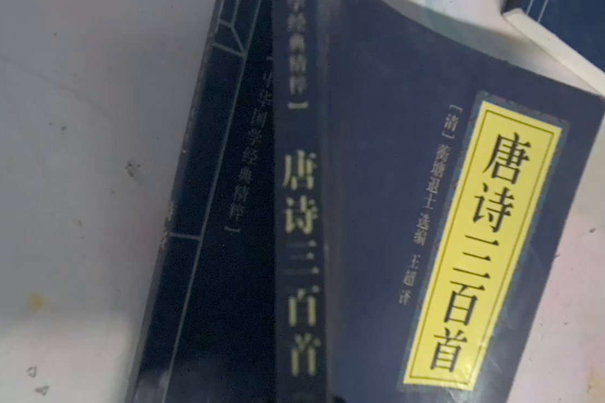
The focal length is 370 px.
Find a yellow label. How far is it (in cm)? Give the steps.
Position in the image: (514, 141)
Edges: (434, 385), (521, 114)
Span in pixels = √((521 − 434)² + (385 − 114)²) = 285 px
True span ≈ 8.5 cm
Distance from the camera = focal length × true span ÷ span in pixels = 370 × 8.5 ÷ 285 = 11.0 cm
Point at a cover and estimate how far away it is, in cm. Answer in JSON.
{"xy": [433, 146], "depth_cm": 11.0}
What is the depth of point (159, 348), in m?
0.113
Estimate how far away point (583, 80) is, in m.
0.154
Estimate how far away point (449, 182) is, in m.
0.113
